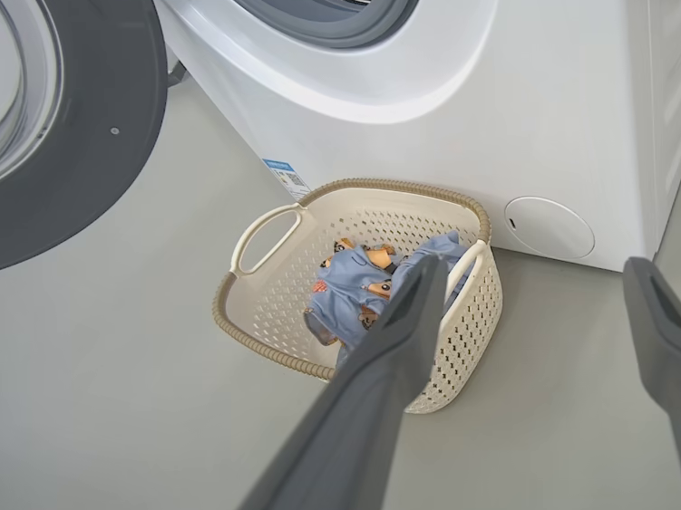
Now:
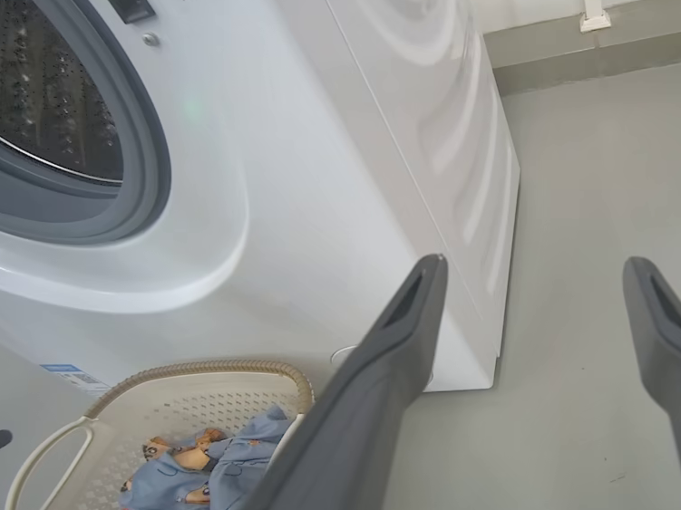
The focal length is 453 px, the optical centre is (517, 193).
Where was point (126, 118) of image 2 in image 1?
out of view
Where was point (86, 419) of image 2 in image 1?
[298, 206]
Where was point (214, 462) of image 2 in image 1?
[394, 266]
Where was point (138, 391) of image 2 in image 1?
[339, 194]
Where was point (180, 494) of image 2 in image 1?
[365, 282]
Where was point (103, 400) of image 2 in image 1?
[313, 195]
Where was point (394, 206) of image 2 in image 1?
[633, 50]
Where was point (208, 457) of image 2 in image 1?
[389, 261]
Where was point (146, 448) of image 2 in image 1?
[336, 245]
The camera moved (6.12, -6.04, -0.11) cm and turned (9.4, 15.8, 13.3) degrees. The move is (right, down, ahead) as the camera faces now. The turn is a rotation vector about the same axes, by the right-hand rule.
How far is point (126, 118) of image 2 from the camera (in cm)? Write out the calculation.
Same point in image 1: out of view, so can't triangulate
Depth ~ 29.4 cm
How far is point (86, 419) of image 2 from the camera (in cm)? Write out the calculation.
Same point in image 1: (298, 206)
Lens distortion: too large to triangulate
Depth ~ 44.2 cm
